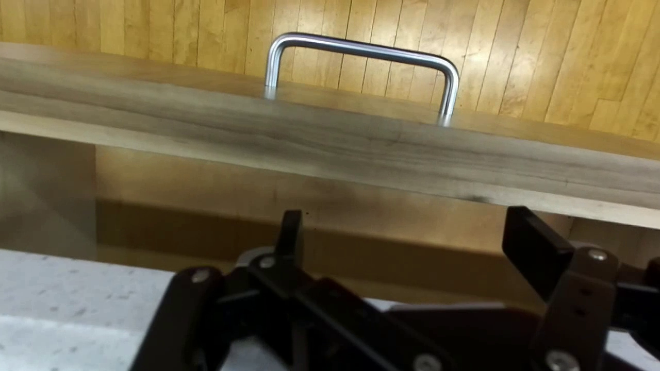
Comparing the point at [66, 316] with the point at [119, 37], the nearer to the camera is the point at [66, 316].
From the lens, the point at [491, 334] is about 3.4 inches away.
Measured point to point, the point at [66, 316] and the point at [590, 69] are 43.4 inches apart.
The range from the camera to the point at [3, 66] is 5.8 inches.
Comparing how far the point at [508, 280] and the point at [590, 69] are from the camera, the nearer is the point at [508, 280].
